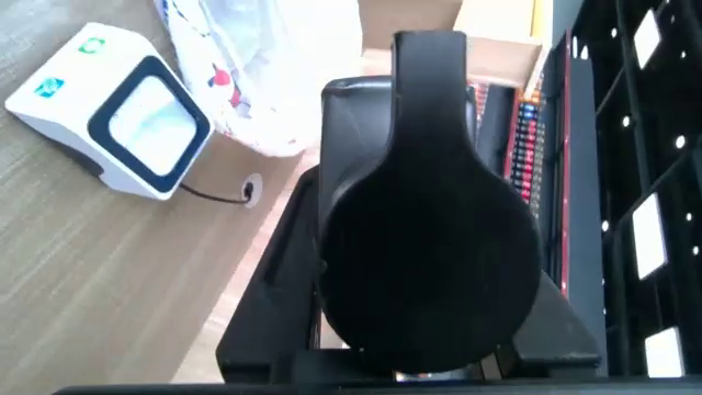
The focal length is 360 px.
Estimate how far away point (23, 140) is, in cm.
25.6
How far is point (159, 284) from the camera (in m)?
0.42
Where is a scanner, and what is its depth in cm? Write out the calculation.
Position in the image: (121, 121)
Edge pixels: (83, 154), (158, 54)
Size in the image = √((158 - 83)² + (154 - 54)²) = 125 px
Real size ≈ 9.3 cm
Depth = focal length · real size / size in the image = 360 · 9.3 / 125 = 26.8 cm
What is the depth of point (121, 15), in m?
0.30
